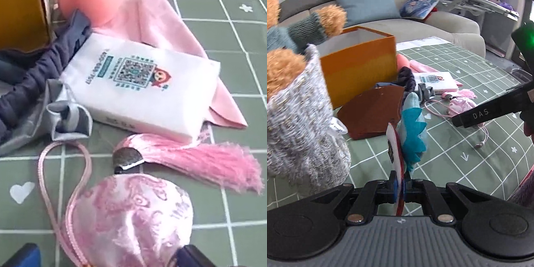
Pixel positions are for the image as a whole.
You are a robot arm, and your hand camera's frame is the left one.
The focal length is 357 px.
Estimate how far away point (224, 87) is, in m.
0.24
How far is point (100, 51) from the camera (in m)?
0.24
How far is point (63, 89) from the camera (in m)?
0.20
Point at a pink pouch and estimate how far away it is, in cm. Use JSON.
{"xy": [135, 227], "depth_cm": 15.1}
